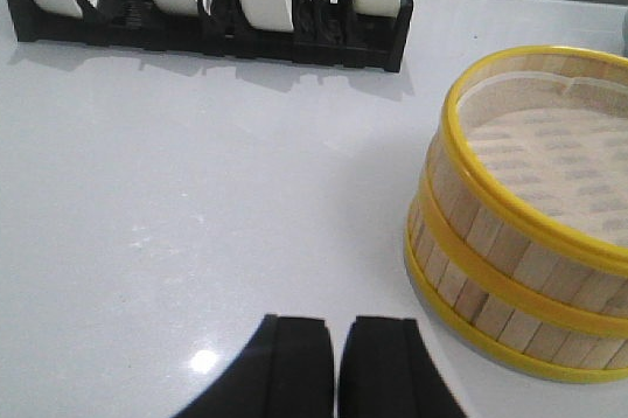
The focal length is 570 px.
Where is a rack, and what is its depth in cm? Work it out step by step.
Location: (330, 34)
Endpoints: (13, 23), (409, 23)
Size in the image = 409 - 13 = 396 px
Real size ≈ 40.4 cm
Depth = focal length · real size / size in the image = 570 · 40.4 / 396 = 58.2 cm
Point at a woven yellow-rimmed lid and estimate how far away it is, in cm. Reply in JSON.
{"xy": [606, 256], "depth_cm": 30.1}
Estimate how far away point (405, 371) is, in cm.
9.5
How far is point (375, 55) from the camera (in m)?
0.635
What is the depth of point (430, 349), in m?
0.397
